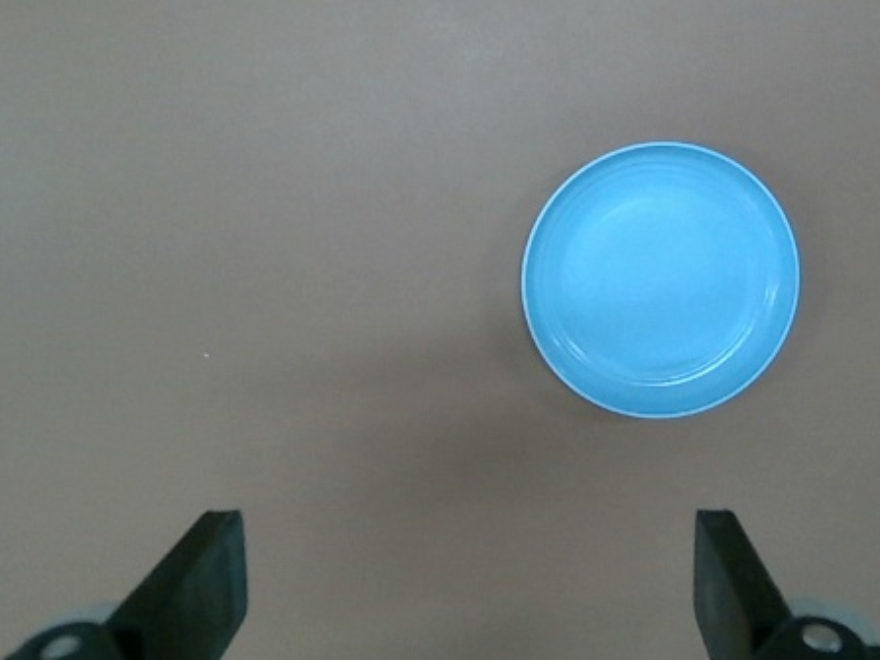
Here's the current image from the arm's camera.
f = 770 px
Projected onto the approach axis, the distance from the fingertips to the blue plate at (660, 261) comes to 0.393 m.
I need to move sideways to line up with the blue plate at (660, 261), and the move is 0.112 m right.
